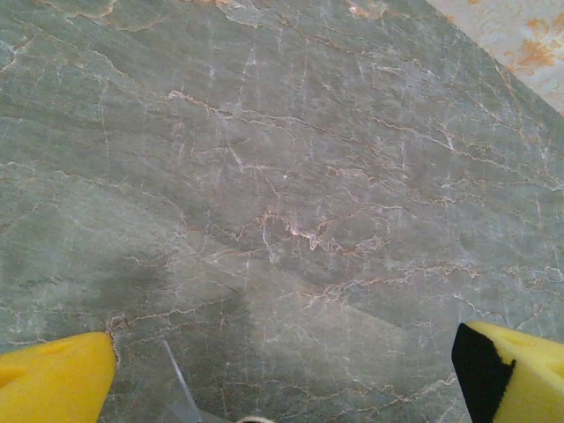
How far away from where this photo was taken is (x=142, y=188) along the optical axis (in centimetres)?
16.8

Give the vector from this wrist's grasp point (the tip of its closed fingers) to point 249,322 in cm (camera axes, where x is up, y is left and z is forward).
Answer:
(-2.2, 1.5, 8.3)

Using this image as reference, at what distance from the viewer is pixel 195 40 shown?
19.1cm

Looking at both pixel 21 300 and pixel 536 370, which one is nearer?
pixel 536 370

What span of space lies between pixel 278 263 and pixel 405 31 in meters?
0.200

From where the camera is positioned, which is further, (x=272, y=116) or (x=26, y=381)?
(x=272, y=116)

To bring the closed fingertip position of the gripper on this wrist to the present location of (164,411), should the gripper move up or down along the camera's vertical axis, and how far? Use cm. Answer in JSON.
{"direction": "down", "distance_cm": 5.5}

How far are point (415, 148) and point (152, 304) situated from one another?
0.636ft

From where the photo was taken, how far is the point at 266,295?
18.2 centimetres

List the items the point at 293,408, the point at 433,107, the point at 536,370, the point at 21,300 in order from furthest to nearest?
the point at 433,107 → the point at 293,408 → the point at 21,300 → the point at 536,370

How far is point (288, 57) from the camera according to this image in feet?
0.696

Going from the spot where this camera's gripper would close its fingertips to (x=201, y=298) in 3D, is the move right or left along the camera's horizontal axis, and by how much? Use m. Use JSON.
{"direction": "left", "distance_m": 0.039}

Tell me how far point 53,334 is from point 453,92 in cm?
29.6

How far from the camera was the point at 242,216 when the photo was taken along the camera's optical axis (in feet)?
0.606

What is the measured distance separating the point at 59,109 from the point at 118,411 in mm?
138

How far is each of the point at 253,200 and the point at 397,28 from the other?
0.176 meters

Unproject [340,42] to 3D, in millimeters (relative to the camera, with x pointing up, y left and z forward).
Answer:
(113, -42, 230)

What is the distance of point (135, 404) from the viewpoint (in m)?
0.152

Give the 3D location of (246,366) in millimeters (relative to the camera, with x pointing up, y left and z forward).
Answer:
(-77, 16, 173)

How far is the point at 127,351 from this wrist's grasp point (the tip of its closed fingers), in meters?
0.095

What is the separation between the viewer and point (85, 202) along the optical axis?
158 mm

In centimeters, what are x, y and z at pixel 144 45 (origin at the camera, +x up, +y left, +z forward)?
(8.7, 7.0, 18.0)

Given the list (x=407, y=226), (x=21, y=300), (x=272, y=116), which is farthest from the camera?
(x=407, y=226)

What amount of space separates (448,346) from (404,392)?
44mm

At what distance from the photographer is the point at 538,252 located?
271 mm

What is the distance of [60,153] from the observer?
0.157 metres

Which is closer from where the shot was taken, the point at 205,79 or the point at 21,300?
the point at 21,300
